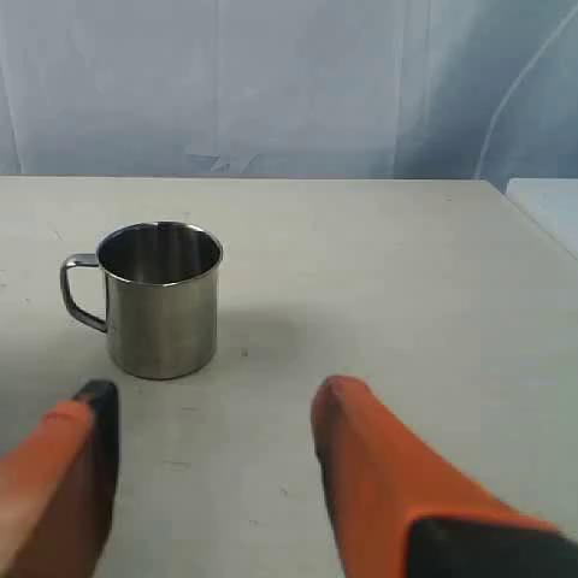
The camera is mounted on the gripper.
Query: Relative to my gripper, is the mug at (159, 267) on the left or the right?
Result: left
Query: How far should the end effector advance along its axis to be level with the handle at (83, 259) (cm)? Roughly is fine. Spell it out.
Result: twenty-seven centimetres
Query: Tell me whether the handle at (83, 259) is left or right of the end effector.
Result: left
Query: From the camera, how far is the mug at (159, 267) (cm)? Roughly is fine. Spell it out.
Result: forty-four centimetres
